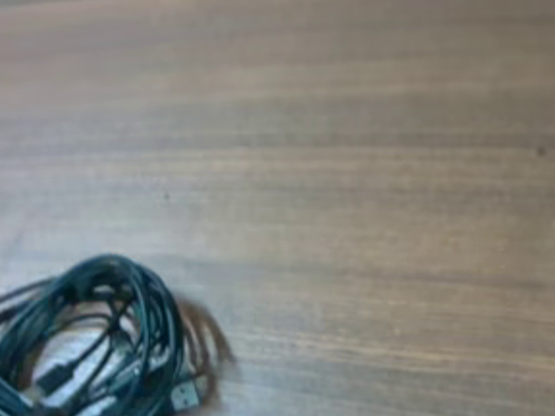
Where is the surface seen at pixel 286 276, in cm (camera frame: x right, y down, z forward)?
(0.6, 3.9, 35.7)

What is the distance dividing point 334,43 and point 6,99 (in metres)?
0.30

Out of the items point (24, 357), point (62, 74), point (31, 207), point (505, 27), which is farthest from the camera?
point (62, 74)

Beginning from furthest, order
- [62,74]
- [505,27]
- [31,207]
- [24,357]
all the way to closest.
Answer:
[62,74]
[31,207]
[505,27]
[24,357]

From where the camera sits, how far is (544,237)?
12.34 inches

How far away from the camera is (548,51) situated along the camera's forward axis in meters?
0.41

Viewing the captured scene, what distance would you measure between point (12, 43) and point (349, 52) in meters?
0.37

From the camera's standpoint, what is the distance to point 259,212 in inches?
15.63

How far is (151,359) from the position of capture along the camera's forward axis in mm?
319

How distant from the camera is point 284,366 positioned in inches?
12.53

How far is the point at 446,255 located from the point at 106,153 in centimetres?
27.9

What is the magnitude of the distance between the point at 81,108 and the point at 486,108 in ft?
1.09

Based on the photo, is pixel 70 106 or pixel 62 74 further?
pixel 62 74

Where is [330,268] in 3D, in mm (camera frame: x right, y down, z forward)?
(31, 34, 349)

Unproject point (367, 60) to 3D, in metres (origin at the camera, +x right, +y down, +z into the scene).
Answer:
(0.068, -0.111, 0.466)

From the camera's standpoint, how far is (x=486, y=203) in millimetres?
341

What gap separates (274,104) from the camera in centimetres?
46.6

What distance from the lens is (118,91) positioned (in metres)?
0.55

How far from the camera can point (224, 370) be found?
0.33 metres

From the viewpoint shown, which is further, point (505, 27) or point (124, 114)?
point (124, 114)

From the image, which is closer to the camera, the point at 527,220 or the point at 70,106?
the point at 527,220

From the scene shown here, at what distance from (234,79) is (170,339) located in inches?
9.75

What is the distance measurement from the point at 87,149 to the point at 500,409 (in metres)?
0.36
